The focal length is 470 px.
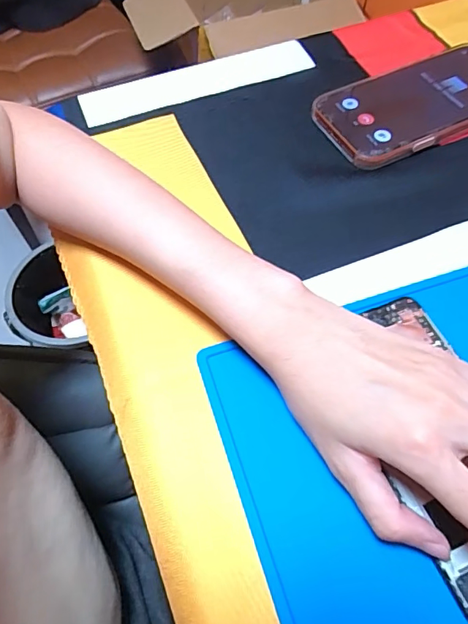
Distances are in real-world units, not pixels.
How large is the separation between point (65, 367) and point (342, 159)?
0.32 m

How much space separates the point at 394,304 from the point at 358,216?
0.07 metres

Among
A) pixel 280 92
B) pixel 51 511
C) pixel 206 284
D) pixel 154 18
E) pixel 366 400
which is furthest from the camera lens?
pixel 154 18

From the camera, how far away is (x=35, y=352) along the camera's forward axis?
1.480ft

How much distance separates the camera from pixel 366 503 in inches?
8.36

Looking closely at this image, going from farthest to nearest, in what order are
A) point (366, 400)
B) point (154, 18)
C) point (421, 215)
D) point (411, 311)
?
point (154, 18), point (421, 215), point (411, 311), point (366, 400)

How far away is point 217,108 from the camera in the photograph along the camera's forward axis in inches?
15.01

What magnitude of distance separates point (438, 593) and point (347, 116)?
1.022 feet

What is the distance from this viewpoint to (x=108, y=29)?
0.99m

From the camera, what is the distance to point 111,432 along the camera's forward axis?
0.47 metres

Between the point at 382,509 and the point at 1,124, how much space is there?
11.76 inches

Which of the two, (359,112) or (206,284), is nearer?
(206,284)

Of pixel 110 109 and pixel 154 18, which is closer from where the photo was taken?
pixel 110 109

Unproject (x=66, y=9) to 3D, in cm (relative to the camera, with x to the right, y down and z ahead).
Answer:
(-36.7, -66.5, 99.4)

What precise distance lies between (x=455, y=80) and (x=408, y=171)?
0.326 ft

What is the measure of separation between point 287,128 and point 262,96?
0.163ft

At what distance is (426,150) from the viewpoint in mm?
349

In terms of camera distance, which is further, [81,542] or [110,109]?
[110,109]

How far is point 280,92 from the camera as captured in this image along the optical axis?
0.39 meters

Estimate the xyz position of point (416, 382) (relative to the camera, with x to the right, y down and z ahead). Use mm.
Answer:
(79, 30, 206)

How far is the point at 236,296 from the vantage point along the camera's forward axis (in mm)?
239

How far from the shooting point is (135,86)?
15.96 inches

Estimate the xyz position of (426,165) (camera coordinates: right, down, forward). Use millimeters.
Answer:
(142, -109, 343)
